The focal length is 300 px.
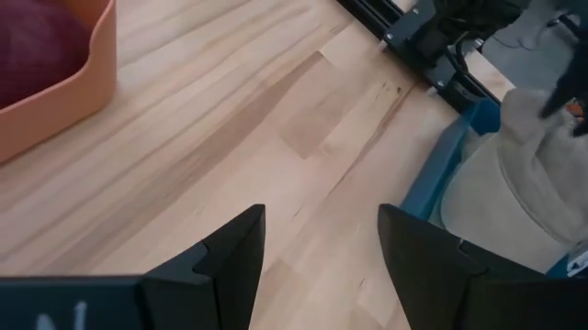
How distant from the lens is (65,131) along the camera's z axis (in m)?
0.269

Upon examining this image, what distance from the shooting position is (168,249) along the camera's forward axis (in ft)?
0.867

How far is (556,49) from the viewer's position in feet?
9.463

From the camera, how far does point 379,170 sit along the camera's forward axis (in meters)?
0.386

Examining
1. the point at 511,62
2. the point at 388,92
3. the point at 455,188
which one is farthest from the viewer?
the point at 511,62

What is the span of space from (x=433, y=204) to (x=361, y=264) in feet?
0.369

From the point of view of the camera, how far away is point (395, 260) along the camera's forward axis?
0.300 feet

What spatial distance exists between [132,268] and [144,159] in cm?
10.0

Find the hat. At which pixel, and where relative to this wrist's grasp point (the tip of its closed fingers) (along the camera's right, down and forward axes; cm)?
(543, 174), offset (26.5, -1.2, 21.8)

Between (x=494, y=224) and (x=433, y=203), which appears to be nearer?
(x=494, y=224)

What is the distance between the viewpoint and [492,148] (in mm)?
343

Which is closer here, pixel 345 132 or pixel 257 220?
pixel 257 220

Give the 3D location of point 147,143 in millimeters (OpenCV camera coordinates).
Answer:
(-147, -24, 292)

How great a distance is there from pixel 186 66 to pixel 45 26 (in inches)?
5.10

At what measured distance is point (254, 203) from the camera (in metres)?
0.310

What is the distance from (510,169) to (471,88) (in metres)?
0.217

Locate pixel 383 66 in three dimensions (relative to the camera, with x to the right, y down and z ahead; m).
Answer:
(0.137, -0.160, 0.465)

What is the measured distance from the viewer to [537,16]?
302.7 cm
